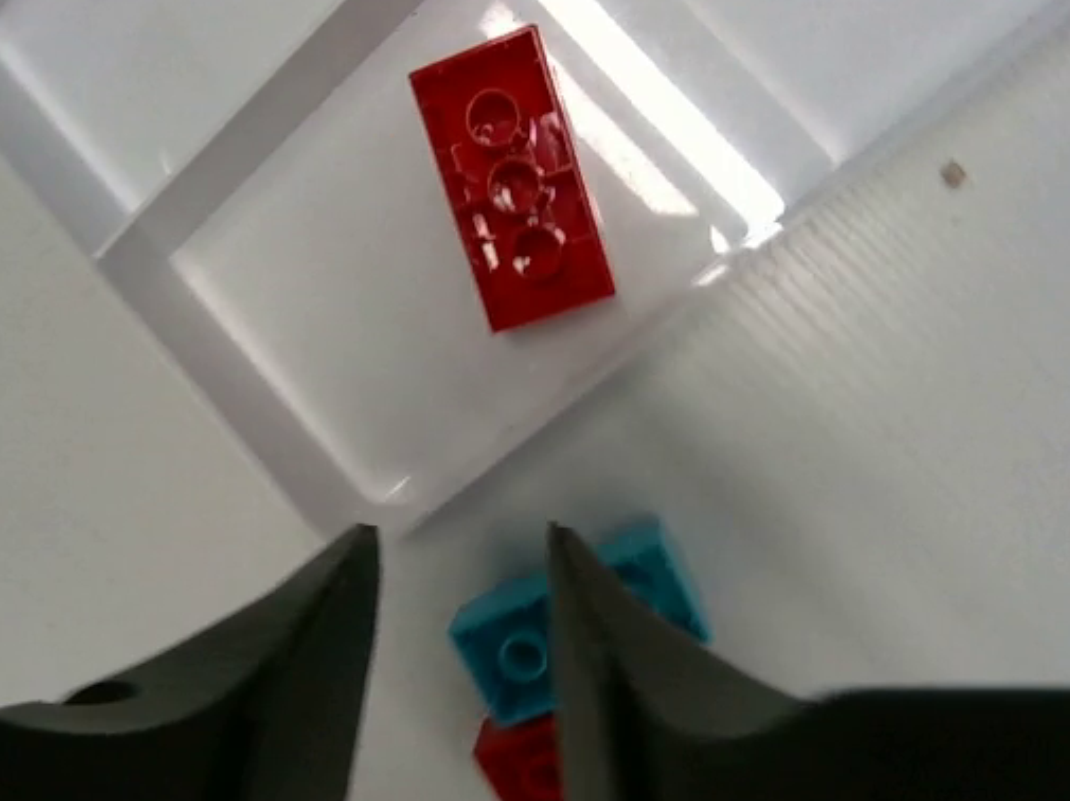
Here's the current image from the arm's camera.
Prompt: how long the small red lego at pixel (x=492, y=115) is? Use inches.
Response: Estimated 2.5 in.

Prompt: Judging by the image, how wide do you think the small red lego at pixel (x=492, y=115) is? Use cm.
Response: Approximately 3.1 cm.

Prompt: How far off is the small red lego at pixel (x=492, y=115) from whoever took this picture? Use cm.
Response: Roughly 19.3 cm.

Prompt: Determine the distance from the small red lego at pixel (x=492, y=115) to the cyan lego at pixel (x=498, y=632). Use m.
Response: Around 0.132 m, point to point.

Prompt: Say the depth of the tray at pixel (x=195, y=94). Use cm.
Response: Roughly 22.4 cm from the viewpoint.

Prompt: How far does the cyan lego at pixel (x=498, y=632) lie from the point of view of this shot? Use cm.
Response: 22.7 cm, roughly.

